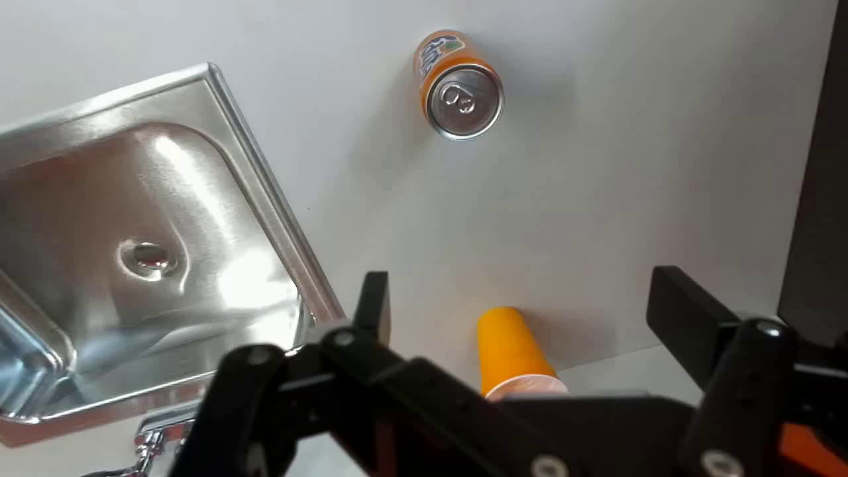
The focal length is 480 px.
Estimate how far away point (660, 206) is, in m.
0.517
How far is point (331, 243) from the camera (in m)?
0.506
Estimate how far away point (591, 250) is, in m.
0.543
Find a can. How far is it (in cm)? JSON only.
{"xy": [460, 88], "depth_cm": 32.2}
